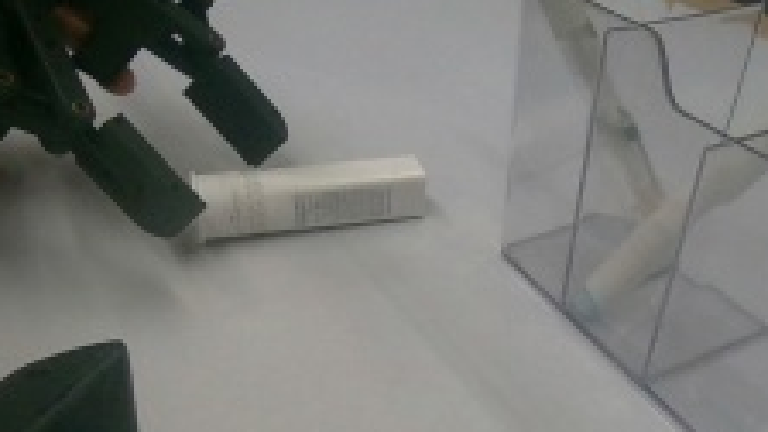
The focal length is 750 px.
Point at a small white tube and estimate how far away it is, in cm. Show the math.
Position in the image: (310, 197)
Edge pixels: (297, 168), (304, 226)
Span in pixels = sqrt((304 - 297)**2 + (226 - 168)**2) = 58 px
Physical span ~ 2.2 cm
Distance = focal length * physical span / span in pixels = 750 * 2.2 / 58 = 28.4 cm
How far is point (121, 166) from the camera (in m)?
0.237
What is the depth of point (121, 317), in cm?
25.1
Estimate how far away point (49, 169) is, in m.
0.328
